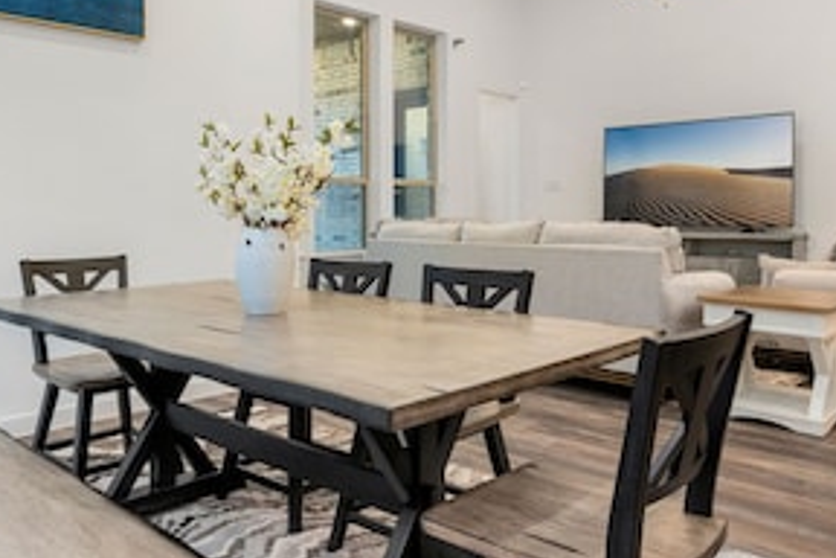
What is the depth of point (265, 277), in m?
2.17
